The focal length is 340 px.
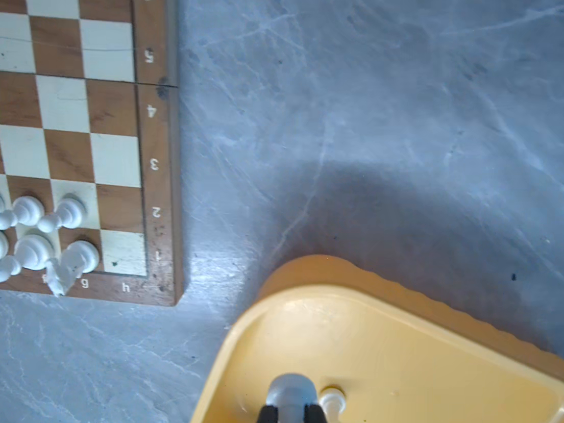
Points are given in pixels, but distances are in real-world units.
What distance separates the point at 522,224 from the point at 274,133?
0.153 meters

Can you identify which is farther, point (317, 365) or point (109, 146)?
point (317, 365)

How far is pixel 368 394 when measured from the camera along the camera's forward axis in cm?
23.0

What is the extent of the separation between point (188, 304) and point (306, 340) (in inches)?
3.19

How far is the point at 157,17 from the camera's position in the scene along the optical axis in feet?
0.556

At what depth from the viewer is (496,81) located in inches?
7.05

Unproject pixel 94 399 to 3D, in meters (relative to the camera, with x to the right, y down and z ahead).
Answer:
(-0.140, 0.133, 0.255)

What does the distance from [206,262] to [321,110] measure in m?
0.111

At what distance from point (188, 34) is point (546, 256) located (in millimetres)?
236

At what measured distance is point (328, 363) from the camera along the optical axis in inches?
8.91

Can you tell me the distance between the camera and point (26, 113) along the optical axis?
18.7 centimetres

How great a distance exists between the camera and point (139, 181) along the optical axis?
0.192m

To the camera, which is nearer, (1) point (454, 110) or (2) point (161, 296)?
(1) point (454, 110)

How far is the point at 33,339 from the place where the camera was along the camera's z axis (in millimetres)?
245

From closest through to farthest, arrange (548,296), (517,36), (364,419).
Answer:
(517,36) → (548,296) → (364,419)

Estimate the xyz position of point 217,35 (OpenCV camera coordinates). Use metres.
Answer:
(-0.034, -0.085, 0.184)

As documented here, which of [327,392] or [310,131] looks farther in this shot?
[327,392]

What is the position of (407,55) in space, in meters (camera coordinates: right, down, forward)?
(0.065, -0.075, 0.180)

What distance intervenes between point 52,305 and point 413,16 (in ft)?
0.908

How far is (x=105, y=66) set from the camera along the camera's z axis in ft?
0.582

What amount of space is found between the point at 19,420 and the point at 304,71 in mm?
321

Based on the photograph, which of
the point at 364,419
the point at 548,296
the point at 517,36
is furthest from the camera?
the point at 364,419

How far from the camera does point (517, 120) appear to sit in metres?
0.183
